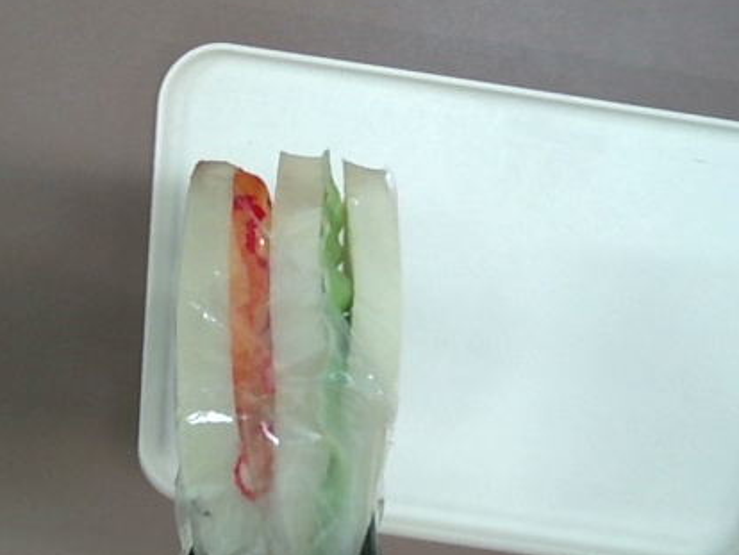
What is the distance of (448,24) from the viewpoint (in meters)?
0.367

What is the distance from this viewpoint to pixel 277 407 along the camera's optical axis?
13.7 centimetres

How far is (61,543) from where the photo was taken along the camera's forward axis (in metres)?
0.444

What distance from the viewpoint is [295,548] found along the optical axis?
124 mm

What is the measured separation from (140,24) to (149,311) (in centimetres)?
15.7

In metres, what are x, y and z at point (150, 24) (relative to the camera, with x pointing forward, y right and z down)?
(0.368, -0.116, -0.133)

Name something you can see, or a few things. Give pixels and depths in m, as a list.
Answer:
- sandwich [284,416]: 0.136 m
- tray [609,343]: 0.406 m

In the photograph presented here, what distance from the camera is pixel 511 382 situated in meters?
0.412

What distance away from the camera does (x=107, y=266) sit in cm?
39.9

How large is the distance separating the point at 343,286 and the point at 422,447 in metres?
0.285

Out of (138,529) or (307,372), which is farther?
(138,529)

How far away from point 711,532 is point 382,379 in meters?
0.386

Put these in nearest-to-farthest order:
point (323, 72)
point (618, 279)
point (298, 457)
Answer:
1. point (298, 457)
2. point (323, 72)
3. point (618, 279)

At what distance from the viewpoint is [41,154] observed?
38.5cm

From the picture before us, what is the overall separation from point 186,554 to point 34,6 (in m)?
0.340

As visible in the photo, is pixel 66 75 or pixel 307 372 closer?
pixel 307 372

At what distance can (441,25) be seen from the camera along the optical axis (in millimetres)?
367

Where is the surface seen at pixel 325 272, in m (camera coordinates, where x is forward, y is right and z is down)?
(0.157, -0.010, -0.001)
